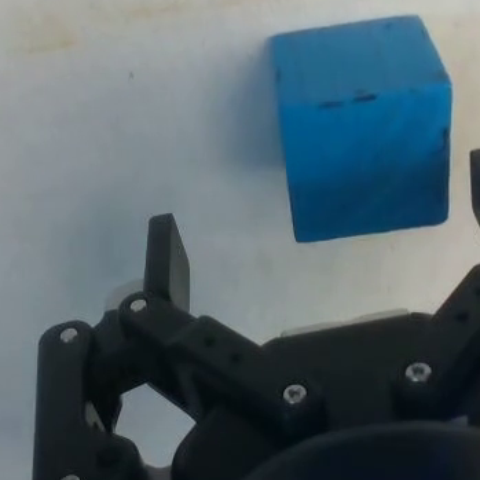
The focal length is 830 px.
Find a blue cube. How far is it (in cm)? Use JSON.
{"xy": [365, 88], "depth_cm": 23.5}
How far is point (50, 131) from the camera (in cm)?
29.9
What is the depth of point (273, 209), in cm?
32.0
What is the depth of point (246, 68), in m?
0.284
